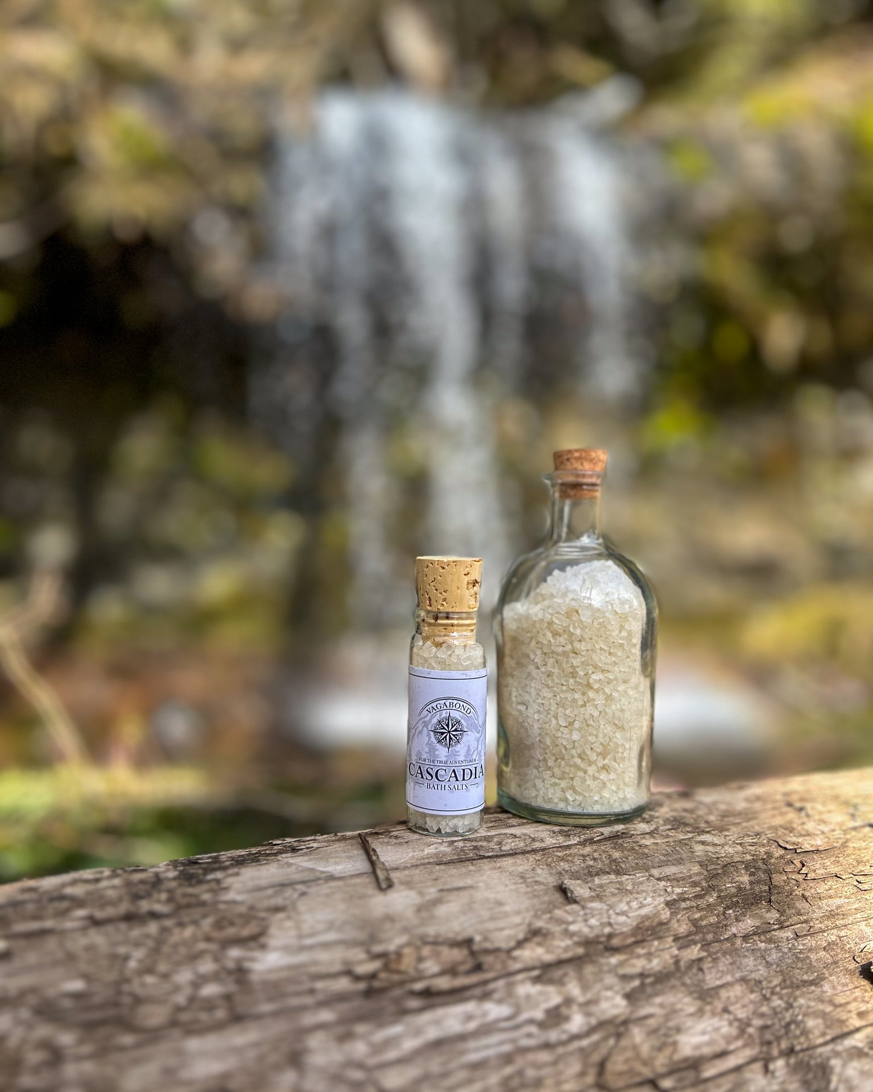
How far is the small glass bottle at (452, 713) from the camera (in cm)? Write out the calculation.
Opposite edges: (452, 556), (443, 835)
Actual span ≈ 10.5 cm
Apparent span = √((452 - 443)² + (835 - 556)²) = 279 px
Focal length ≈ 1180 px
Depth = focal length · actual span / apparent span = 1180 · 10.5 / 279 = 44.4 cm
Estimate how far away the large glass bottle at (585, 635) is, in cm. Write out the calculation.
Opposite edges: (576, 448), (576, 823)
Actual span ≈ 14.8 cm
Apparent span = 823 - 448 = 375 px
Depth = focal length · actual span / apparent span = 1180 · 14.8 / 375 = 46.6 cm
